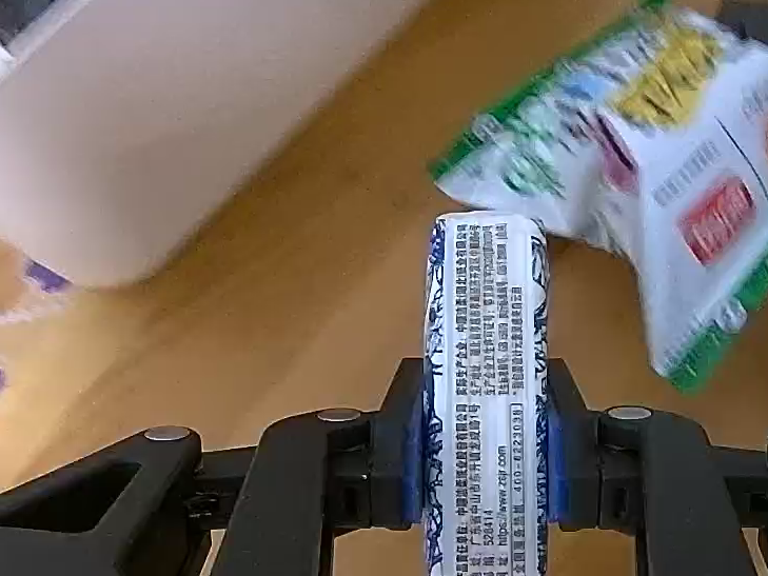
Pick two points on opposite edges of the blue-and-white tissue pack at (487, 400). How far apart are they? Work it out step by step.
True size: about 1.9 cm
Edge pixels: (422, 400), (550, 400)
Apparent size = 550 - 422 = 128 px
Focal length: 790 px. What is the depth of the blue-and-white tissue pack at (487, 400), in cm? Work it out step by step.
Depth = focal length * true size / apparent size = 790 * 1.9 / 128 = 11.7 cm
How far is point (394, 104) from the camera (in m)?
0.259
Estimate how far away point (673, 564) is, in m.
0.066
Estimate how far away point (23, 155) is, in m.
0.149
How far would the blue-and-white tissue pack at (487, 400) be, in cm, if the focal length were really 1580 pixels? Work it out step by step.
Depth = focal length * true size / apparent size = 1580 * 1.9 / 128 = 23.5 cm
